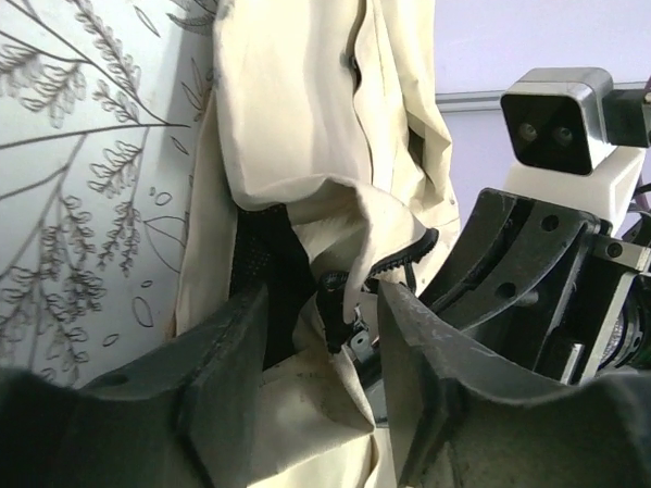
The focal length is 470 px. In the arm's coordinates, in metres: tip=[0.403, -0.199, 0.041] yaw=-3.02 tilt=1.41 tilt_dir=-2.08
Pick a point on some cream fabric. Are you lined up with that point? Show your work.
Cream fabric: at (303, 147)
Where the gripper would land if lowered straight down: (327, 293)
Offset right in the image ~ 0.041 m (measured parallel to the ground, though from here the point appears left of the landing spot)
Offset up in the image ~ 0.057 m
Image right, in the arm's axes = (cos(yaw), sin(yaw)) = (cos(-3.02), sin(-3.02)) = (-0.993, -0.121)
Image up, in the arm's axes = (-sin(yaw), cos(yaw)) = (0.121, -0.993)
Move = offset right * image right + offset up * image up = 0.041 * (-0.993, -0.121) + 0.057 * (0.121, -0.993) = (-0.034, -0.062) m
Goal = tip + move = (0.403, -0.199) + (-0.034, -0.062) = (0.369, -0.261) m
Distance to move = sqrt((-0.034)**2 + (-0.062)**2) = 0.071 m
Lined up (within 0.02 m)? 0.071 >= 0.02, so no
